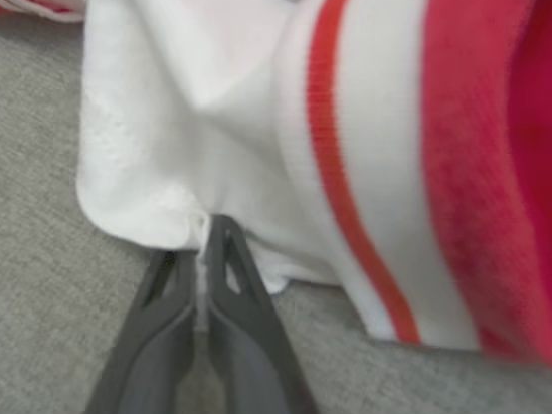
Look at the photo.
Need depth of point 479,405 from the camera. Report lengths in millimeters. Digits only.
90
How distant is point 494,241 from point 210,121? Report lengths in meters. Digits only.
0.041
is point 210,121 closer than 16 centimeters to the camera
yes
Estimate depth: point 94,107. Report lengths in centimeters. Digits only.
9.0
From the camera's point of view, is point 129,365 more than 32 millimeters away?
yes
